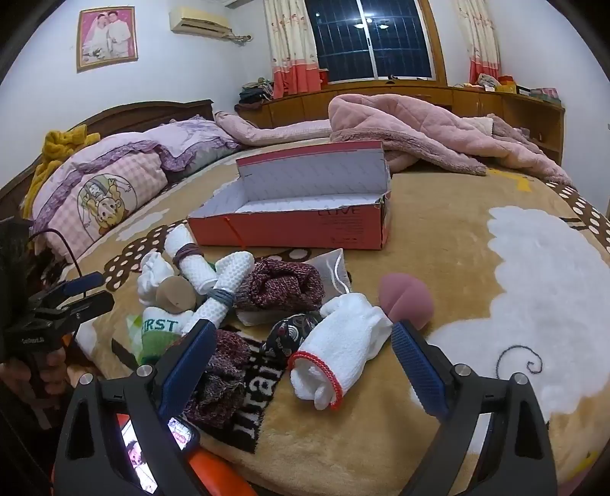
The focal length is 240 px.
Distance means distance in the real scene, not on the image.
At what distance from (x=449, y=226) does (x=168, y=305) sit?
0.316 m

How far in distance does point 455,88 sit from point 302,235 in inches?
93.74

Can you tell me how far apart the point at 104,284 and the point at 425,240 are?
0.529 metres

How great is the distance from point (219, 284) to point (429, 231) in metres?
0.236

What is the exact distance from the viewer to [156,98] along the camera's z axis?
1.280 metres

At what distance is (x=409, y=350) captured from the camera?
0.288 feet

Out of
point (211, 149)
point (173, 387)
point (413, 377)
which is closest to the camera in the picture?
point (173, 387)

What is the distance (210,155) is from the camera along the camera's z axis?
1.050 metres

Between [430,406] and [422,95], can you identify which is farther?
[422,95]

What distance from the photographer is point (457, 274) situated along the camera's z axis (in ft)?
0.604

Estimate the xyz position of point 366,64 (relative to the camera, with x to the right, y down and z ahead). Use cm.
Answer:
(70.7, -223.7, 198.2)

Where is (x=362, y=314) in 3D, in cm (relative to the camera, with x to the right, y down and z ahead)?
(3.6, 3.7, 14.4)

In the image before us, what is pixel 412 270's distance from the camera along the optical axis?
0.671 ft

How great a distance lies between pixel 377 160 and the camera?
0.324 meters

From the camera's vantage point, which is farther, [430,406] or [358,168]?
[358,168]

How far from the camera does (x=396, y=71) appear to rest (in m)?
1.915

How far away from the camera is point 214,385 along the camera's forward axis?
114mm

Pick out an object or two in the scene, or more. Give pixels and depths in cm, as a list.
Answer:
- socks [339,351]: 12.5 cm
